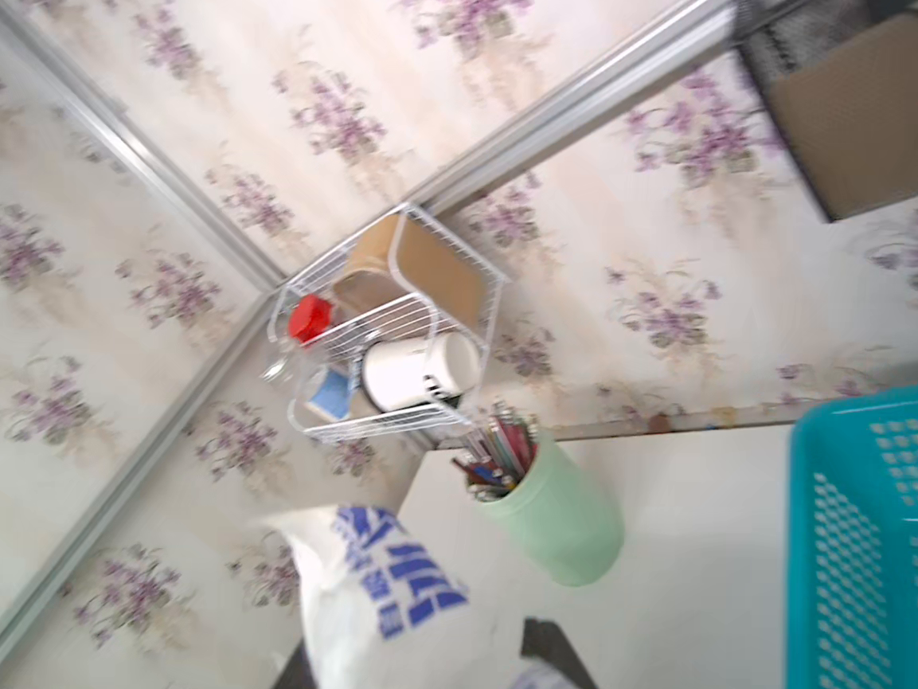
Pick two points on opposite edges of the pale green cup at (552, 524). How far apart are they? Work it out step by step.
Physical span ≈ 10.3 cm
Edges: (526, 553), (595, 481)
Span in the image = √((595 - 526)² + (553 - 481)²) = 100 px
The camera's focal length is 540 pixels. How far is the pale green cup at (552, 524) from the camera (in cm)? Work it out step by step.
Distance from the camera = focal length · physical span / span in the image = 540 · 10.3 / 100 = 55.6 cm
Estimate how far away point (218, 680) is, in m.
0.76
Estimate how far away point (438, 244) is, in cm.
59.3
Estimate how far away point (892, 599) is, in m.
0.40
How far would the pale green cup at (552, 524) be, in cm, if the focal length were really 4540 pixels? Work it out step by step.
Distance from the camera = focal length · physical span / span in the image = 4540 · 10.3 / 100 = 467.6 cm
